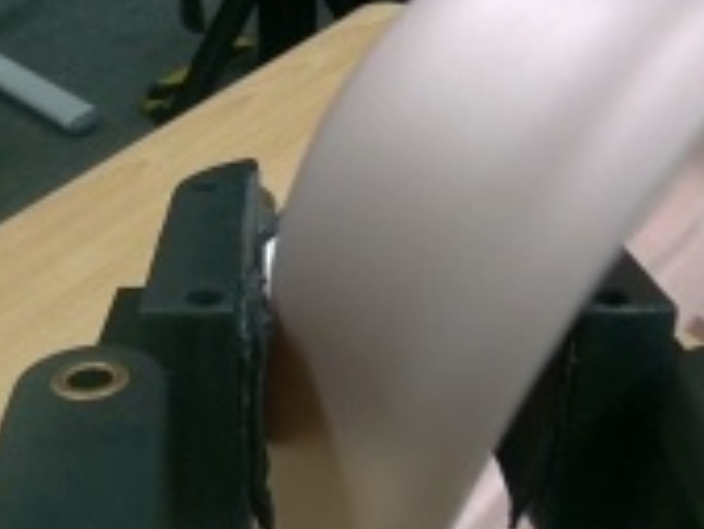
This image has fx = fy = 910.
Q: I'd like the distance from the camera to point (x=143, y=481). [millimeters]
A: Maybe 64 millimeters.
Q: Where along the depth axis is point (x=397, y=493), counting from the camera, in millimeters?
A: About 85 millimeters from the camera.
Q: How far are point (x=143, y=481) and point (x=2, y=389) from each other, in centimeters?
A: 36.5 centimeters
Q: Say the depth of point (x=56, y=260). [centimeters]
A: That's 45.9 centimeters.
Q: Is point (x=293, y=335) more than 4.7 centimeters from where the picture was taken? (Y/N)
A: Y
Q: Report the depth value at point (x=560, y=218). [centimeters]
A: The camera is 7.4 centimeters from point (x=560, y=218).
